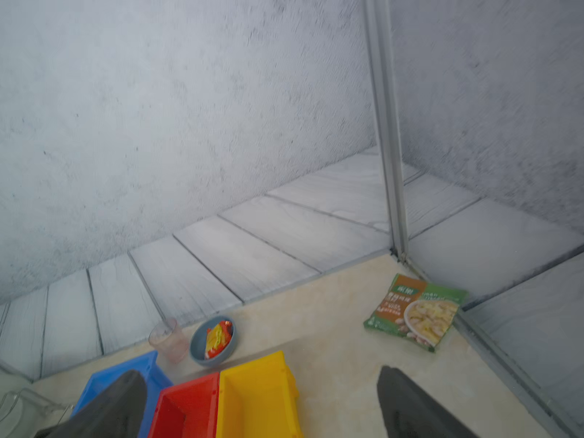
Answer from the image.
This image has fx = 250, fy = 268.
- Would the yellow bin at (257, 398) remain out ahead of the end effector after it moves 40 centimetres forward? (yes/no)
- no
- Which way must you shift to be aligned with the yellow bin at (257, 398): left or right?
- left
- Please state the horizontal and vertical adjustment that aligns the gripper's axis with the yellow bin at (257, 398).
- left: 1.1 centimetres, down: 36.1 centimetres
